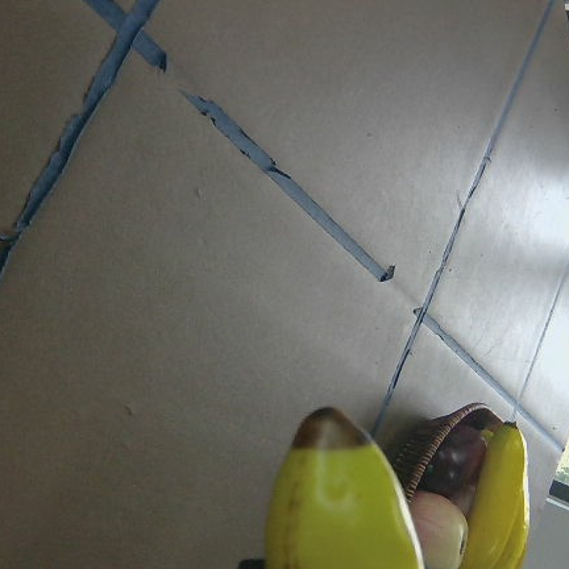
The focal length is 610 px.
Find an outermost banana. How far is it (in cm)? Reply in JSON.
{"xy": [339, 519], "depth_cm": 15.8}
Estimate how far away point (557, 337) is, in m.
0.979
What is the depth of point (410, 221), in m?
0.530
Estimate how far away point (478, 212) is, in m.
0.636
